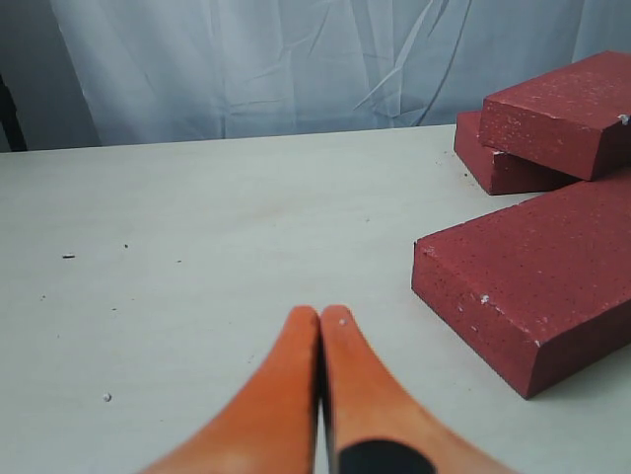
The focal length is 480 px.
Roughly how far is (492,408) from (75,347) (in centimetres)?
29.5

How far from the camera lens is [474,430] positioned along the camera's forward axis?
289 mm

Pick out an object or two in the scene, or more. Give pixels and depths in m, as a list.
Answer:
- brick (537, 285): 0.318 m

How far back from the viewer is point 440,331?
0.357 m

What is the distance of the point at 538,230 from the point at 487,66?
377 millimetres

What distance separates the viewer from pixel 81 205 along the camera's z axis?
54.6 centimetres

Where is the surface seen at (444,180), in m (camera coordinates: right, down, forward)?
(0.146, -0.039, 0.550)

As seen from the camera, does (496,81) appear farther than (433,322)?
Yes

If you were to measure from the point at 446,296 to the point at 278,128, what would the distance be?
0.436 meters

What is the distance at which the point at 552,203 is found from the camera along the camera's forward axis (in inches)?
15.79

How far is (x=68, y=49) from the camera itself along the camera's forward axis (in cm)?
65.2

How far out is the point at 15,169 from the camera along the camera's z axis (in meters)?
0.642

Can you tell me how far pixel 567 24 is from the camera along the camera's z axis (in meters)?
0.643

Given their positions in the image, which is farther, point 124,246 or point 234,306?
point 124,246

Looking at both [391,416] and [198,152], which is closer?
[391,416]

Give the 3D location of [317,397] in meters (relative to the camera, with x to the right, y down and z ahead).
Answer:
(0.001, 0.036, 0.096)

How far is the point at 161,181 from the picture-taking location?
58.7 cm

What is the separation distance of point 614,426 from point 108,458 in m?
0.296
